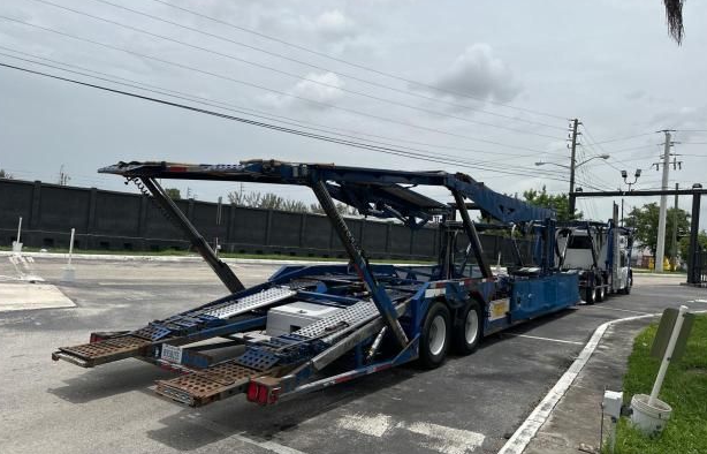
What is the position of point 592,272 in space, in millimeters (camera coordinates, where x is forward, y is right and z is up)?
(18648, 7689, -1464)

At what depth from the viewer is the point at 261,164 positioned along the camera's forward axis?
6.28 metres

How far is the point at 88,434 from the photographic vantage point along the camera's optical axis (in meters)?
5.02

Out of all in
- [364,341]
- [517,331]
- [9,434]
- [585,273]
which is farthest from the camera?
[585,273]

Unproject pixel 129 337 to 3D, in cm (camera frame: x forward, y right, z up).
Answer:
(675, -260, -128)

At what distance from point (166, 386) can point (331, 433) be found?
5.14ft

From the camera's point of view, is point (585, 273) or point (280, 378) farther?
point (585, 273)

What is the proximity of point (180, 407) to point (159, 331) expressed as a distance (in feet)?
3.79

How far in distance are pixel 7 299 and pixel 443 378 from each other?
8.97m

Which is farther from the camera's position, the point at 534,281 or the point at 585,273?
the point at 585,273

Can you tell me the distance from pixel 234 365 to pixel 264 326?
2.12m

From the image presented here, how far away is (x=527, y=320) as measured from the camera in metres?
13.5

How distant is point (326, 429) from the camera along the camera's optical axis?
5.56 meters

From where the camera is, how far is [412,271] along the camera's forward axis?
11.6m

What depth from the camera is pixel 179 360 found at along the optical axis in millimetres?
5995

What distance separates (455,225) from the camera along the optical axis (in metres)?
10.9

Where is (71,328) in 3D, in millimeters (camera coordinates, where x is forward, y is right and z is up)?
(9392, -4552, -1648)

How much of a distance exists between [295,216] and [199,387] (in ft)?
92.8

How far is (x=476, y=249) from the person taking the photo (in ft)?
31.5

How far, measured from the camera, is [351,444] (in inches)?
205

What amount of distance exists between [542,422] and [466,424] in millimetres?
796

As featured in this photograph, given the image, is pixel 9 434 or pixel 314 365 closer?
pixel 9 434

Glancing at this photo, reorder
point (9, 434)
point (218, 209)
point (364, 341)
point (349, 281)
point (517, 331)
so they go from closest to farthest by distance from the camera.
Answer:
point (9, 434), point (364, 341), point (349, 281), point (517, 331), point (218, 209)
